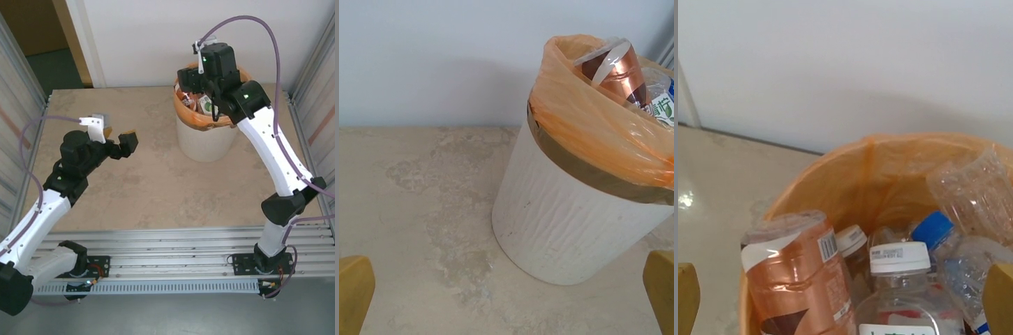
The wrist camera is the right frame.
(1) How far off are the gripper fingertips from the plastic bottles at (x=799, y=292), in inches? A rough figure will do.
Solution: Roughly 4 in
